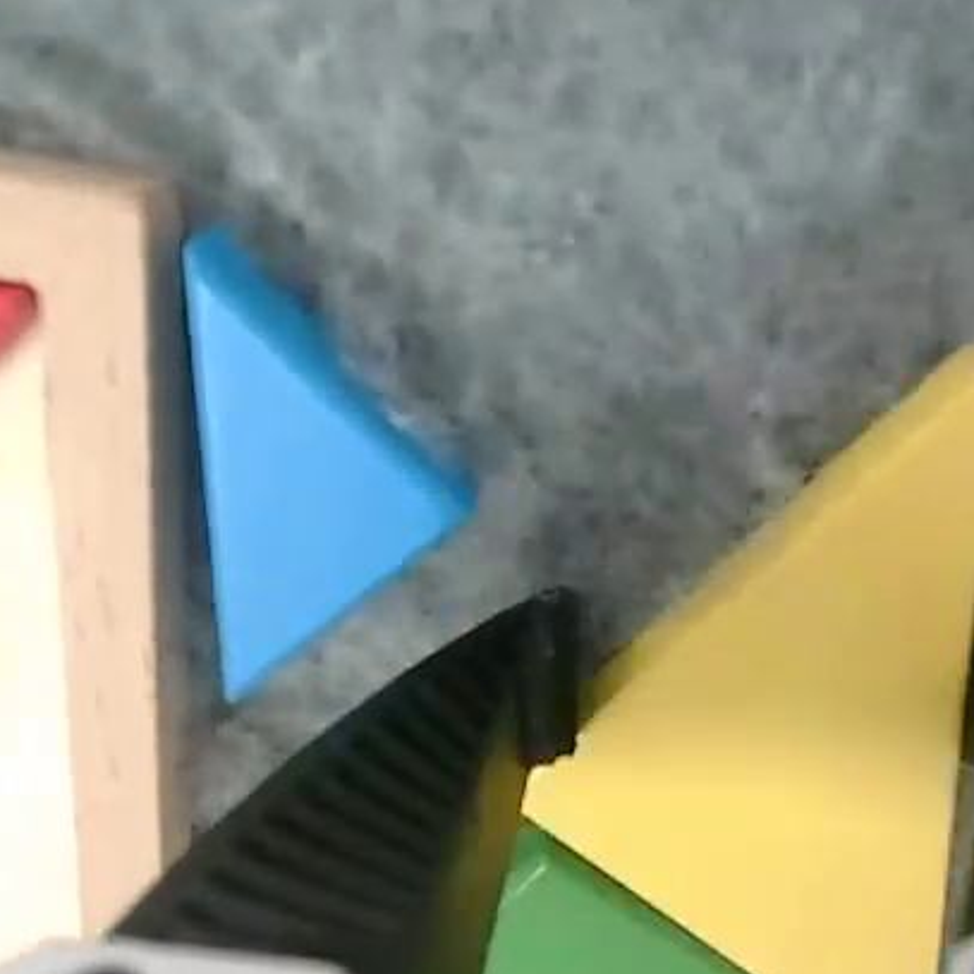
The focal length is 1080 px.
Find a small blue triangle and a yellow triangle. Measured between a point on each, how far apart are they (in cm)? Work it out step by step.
Small blue triangle: pixel (300, 463), depth ≈ 9.9 cm
Yellow triangle: pixel (812, 764), depth ≈ 11.7 cm
Gap across the image ≈ 6.0 cm
Depth gap = 11.7 − 9.9 = 1.8 cm
Straight-line distance = √(gap across the image² + depth gap²) = √(6.0² + 1.8²) = 6.3 cm
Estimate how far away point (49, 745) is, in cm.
12.1
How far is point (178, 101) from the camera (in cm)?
9.6
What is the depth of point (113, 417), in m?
0.098
